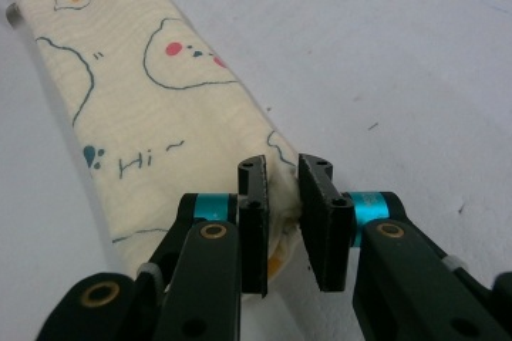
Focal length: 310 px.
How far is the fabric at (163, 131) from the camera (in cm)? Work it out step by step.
Actual size ≈ 7.0 cm
Endpoints: (87, 162), (249, 97)
Size in pixels = √((249 − 87)² + (162 − 97)²) = 175 px
Distance from the camera = focal length × actual size / size in pixels = 310 × 7.0 / 175 = 12.4 cm
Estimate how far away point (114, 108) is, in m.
0.139
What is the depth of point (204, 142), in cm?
11.6
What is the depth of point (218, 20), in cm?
17.0
